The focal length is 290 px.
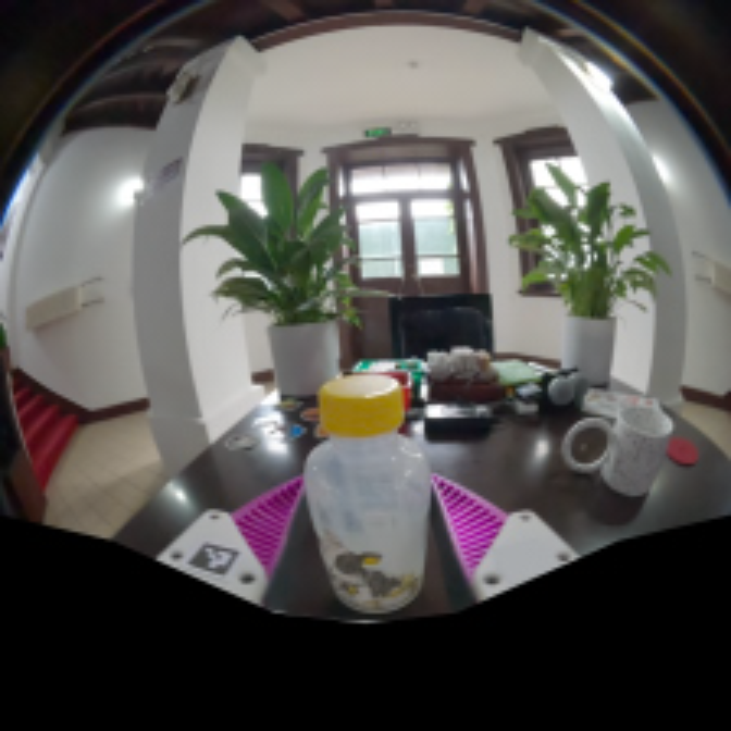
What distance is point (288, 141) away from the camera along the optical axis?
289.7 cm

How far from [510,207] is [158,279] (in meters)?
3.561

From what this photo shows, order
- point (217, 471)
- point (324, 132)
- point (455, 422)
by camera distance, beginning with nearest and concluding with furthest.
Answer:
1. point (217, 471)
2. point (455, 422)
3. point (324, 132)

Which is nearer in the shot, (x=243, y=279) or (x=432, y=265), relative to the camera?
(x=243, y=279)

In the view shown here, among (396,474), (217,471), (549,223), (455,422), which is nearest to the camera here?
(396,474)

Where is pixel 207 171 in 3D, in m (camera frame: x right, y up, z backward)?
(-0.802, 0.971, -1.004)

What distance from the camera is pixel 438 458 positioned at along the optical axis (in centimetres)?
34.9

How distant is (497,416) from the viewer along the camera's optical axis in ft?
1.450

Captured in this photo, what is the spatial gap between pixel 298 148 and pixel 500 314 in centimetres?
343.0

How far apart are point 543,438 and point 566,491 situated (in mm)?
127

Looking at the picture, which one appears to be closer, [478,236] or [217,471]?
[217,471]

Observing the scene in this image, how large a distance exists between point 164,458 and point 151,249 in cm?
112.7

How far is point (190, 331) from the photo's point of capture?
3.515 ft

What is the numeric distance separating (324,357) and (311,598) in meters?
0.492

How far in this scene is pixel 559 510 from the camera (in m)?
0.208

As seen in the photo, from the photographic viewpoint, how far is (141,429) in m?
2.064

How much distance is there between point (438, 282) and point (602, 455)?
11.455 ft

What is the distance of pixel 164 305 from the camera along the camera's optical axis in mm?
1022

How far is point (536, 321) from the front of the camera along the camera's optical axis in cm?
306.7

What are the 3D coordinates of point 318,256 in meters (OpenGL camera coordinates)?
(-0.094, 0.209, -0.520)

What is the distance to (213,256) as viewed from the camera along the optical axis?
1.186 m

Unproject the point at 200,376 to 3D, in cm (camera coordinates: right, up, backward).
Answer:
(-75.5, -5.7, -114.4)

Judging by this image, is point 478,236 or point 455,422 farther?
point 478,236
